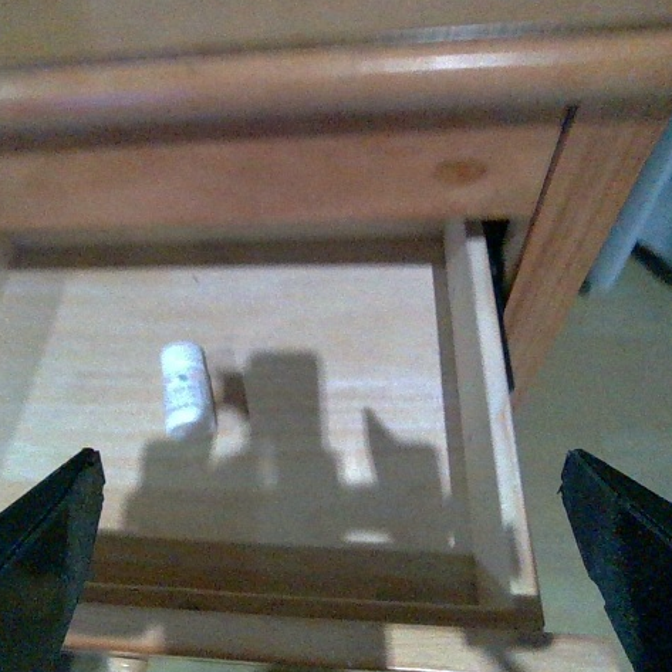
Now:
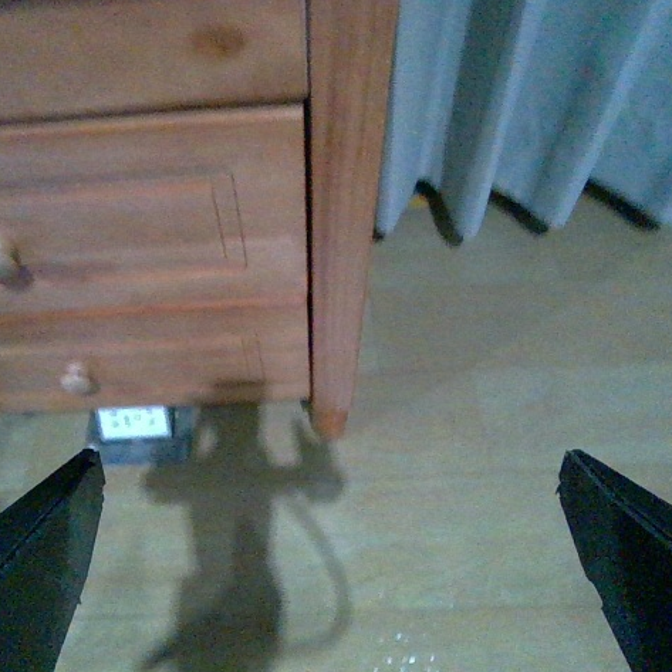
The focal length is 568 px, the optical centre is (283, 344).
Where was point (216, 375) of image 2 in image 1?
hidden
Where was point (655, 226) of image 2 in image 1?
out of view
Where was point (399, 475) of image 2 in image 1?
hidden
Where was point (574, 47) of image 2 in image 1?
out of view
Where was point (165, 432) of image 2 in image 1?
hidden
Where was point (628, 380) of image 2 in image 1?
out of view
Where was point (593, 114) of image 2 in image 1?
out of view
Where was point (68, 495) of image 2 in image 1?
on the gripper
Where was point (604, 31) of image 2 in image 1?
out of view
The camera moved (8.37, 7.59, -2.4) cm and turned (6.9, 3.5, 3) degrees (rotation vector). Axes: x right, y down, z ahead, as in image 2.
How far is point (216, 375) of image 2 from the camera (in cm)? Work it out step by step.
In image 1: hidden, so can't triangulate
Depth: about 47.8 cm
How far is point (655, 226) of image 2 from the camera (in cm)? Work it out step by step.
In image 1: out of view, so can't triangulate
Depth: about 76.0 cm
